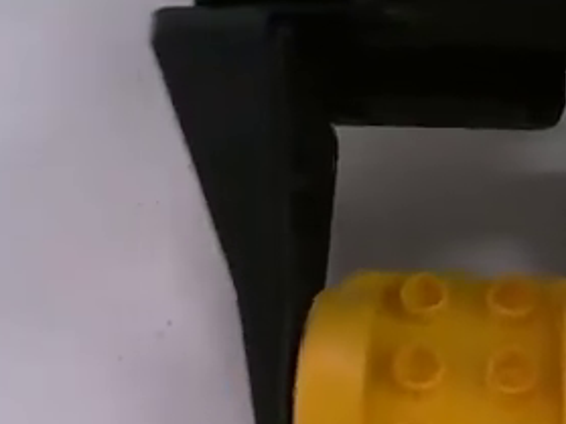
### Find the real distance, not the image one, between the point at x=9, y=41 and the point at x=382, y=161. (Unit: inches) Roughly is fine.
5

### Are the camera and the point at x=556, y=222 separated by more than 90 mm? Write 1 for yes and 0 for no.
1

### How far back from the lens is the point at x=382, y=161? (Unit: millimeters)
202

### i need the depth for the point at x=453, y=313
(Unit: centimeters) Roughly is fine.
14

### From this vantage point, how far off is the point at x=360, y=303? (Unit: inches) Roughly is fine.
5

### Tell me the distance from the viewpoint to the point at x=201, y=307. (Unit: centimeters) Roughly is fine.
18

